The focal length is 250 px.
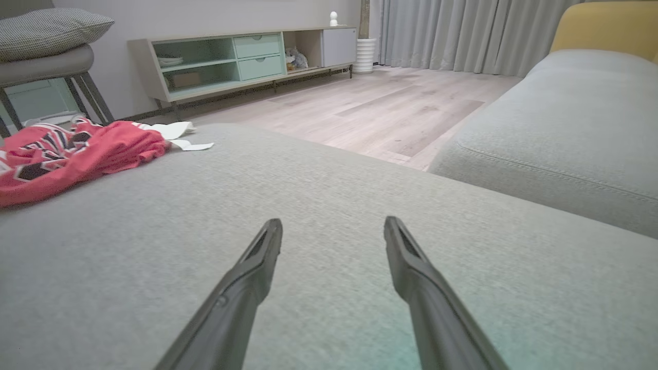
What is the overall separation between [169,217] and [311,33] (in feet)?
8.96

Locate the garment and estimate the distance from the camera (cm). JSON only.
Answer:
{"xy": [72, 154], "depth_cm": 30.0}

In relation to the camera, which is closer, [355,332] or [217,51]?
[355,332]

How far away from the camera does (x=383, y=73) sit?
3.02m

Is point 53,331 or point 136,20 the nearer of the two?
point 53,331

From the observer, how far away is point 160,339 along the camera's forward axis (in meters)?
0.13

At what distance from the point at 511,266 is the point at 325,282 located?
12.1 cm

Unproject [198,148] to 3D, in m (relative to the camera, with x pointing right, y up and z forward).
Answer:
(-0.183, 0.079, 0.353)

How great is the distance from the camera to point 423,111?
173.6 centimetres

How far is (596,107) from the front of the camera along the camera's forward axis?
0.50 meters

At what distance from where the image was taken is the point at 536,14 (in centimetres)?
239.1

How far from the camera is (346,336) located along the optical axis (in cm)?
12.9

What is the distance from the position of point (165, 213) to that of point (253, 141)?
0.608 feet

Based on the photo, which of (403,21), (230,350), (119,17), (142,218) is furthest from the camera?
(403,21)

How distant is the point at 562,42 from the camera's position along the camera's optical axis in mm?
1949

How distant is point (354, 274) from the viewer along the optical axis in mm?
161

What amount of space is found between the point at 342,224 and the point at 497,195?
0.16 m

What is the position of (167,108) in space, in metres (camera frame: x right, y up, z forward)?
(-1.272, 0.761, 1.966)
